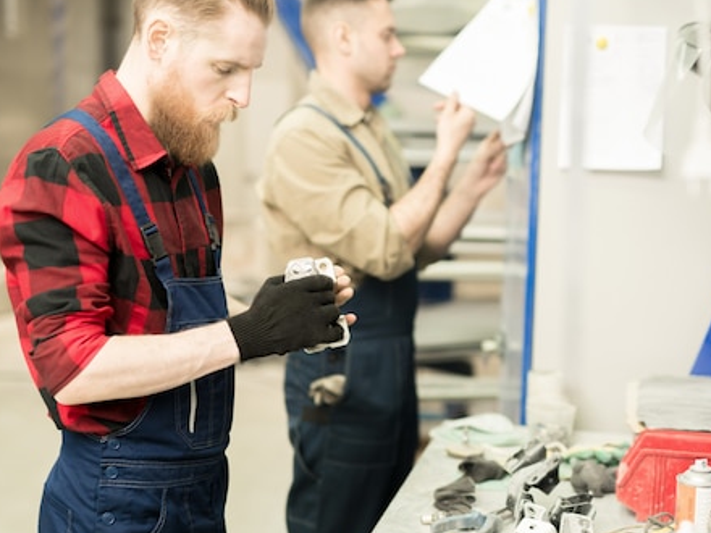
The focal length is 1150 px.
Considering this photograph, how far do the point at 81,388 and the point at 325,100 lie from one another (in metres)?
1.60

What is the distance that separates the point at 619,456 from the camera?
2.46 metres

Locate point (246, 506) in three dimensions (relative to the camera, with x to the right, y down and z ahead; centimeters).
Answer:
(-47, 104, 497)

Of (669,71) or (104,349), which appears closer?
(104,349)

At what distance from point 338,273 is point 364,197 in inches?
36.3

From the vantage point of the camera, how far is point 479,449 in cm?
258

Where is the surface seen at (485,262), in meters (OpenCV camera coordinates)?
(0.59, -0.02, 5.18)

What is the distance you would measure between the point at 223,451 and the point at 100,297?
1.34 ft

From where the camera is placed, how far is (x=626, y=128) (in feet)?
8.89

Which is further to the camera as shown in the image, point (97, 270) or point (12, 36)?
point (12, 36)

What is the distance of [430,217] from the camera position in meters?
3.13

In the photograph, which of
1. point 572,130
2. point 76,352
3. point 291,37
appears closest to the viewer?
point 76,352

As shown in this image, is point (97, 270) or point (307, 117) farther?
point (307, 117)

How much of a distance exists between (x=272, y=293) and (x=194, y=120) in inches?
13.4

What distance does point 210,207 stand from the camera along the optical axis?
228cm

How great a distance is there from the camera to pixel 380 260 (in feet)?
9.97

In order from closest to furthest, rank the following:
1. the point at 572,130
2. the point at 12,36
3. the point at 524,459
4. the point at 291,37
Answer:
the point at 524,459
the point at 572,130
the point at 291,37
the point at 12,36

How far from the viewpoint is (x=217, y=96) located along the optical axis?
208 cm

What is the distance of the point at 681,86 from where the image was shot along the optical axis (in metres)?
2.64

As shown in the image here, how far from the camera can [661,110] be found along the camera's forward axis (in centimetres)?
268

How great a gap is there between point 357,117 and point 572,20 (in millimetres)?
740

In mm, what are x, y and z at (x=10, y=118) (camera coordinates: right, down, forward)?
(-2673, -1145, 9041)

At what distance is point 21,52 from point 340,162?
21.5 feet
